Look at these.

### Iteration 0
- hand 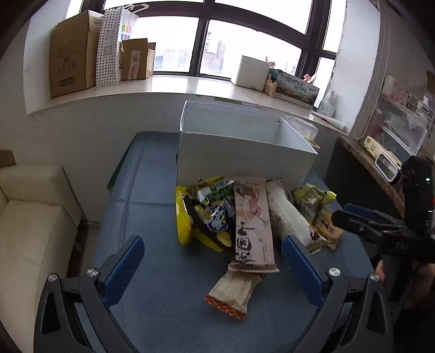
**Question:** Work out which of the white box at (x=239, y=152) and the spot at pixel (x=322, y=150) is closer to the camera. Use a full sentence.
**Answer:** Comparing the white box at (x=239, y=152) and the spot at pixel (x=322, y=150), the smaller distance from the camera belongs to the white box at (x=239, y=152).

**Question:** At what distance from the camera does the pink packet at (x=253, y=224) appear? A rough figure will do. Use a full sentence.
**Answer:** The pink packet at (x=253, y=224) lies at roughly 24 cm from the camera.

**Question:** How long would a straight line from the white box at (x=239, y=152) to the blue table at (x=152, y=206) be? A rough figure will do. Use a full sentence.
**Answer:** The white box at (x=239, y=152) and the blue table at (x=152, y=206) sit about 18 cm from each other.

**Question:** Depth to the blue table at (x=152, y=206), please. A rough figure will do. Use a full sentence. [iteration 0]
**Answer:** Measured from the camera, the blue table at (x=152, y=206) is 28 cm away.

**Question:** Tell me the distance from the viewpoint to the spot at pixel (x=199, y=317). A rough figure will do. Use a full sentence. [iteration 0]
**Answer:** As far as I can tell, the spot at pixel (x=199, y=317) is 17 cm from the camera.


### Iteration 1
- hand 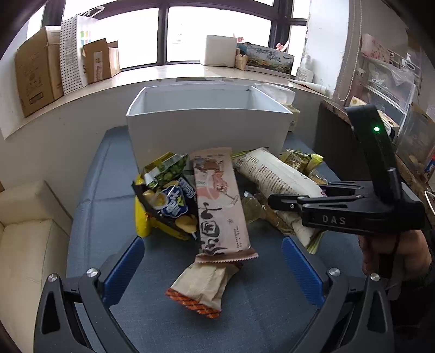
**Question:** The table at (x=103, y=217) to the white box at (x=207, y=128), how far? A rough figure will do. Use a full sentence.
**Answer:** In the real scene, the table at (x=103, y=217) and the white box at (x=207, y=128) are separated by 22 cm, point to point.

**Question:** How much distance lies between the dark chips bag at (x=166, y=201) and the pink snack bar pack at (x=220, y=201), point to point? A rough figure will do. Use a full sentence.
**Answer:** The dark chips bag at (x=166, y=201) and the pink snack bar pack at (x=220, y=201) sit about 7 cm from each other.


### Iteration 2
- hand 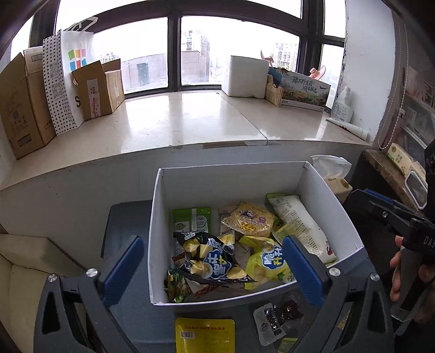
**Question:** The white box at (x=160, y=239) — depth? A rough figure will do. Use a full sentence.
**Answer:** Looking through the camera, the white box at (x=160, y=239) is about 21 cm away.

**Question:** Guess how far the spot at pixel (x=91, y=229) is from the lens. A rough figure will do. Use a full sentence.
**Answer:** From the viewpoint of this photo, the spot at pixel (x=91, y=229) is 39 cm away.

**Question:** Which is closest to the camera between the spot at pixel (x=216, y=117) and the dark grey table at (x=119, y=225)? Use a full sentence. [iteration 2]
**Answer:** Comparing the spot at pixel (x=216, y=117) and the dark grey table at (x=119, y=225), the smaller distance from the camera belongs to the dark grey table at (x=119, y=225).


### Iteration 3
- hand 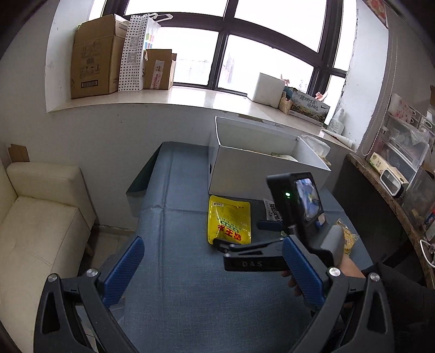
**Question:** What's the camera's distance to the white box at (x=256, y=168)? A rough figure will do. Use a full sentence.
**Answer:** From where the picture was taken, the white box at (x=256, y=168) is about 33 cm away.

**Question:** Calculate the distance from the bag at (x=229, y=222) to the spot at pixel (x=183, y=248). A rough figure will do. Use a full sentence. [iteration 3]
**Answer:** In the real scene, the bag at (x=229, y=222) and the spot at pixel (x=183, y=248) are separated by 9 cm, point to point.

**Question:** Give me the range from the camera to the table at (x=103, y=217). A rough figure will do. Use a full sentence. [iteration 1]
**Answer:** The table at (x=103, y=217) appears at a camera distance of 22 cm.

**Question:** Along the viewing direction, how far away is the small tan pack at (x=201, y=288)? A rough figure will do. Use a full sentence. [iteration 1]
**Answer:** The distance from the camera to the small tan pack at (x=201, y=288) is 16 cm.

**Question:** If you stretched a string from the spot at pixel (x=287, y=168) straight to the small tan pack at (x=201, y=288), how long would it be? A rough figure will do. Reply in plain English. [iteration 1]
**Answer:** Straight-line distance, the spot at pixel (x=287, y=168) to the small tan pack at (x=201, y=288): 17 cm.

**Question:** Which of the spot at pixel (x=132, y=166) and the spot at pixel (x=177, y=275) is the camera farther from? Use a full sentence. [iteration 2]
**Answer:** Comparing how far the spot at pixel (x=132, y=166) and the spot at pixel (x=177, y=275) are from the camera, the farther is the spot at pixel (x=132, y=166).

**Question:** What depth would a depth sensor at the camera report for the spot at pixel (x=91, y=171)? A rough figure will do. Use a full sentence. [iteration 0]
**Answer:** The estimated depth of the spot at pixel (x=91, y=171) from the camera is 54 cm.

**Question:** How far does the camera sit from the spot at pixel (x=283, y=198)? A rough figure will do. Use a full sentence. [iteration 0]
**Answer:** From where the picture was taken, the spot at pixel (x=283, y=198) is about 27 cm away.

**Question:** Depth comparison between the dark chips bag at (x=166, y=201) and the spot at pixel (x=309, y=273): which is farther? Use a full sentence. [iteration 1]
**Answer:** Between the spot at pixel (x=309, y=273) and the dark chips bag at (x=166, y=201), the one that lies farther from the camera is the dark chips bag at (x=166, y=201).

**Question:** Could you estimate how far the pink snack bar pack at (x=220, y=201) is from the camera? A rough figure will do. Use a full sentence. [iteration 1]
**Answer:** From where the picture was taken, the pink snack bar pack at (x=220, y=201) is about 21 cm away.

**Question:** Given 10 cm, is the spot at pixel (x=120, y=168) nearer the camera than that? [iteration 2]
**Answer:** nope

